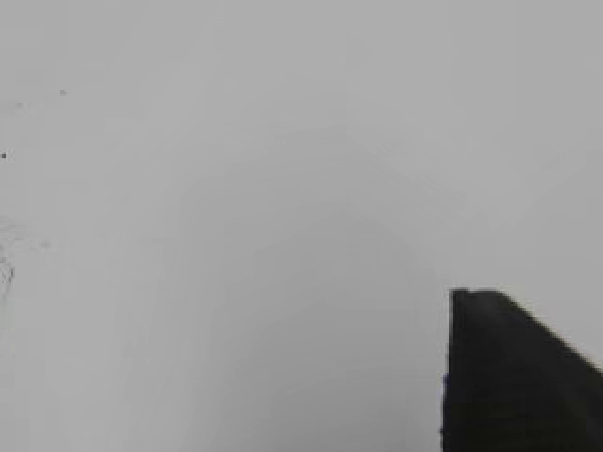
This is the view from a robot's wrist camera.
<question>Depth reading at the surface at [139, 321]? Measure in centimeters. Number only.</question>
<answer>37.3</answer>
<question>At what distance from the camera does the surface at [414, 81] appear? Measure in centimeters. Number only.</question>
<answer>44.6</answer>
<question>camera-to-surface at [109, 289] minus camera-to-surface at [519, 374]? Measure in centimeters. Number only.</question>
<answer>28.2</answer>
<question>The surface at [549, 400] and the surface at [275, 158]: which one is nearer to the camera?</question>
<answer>surface at [549, 400]</answer>
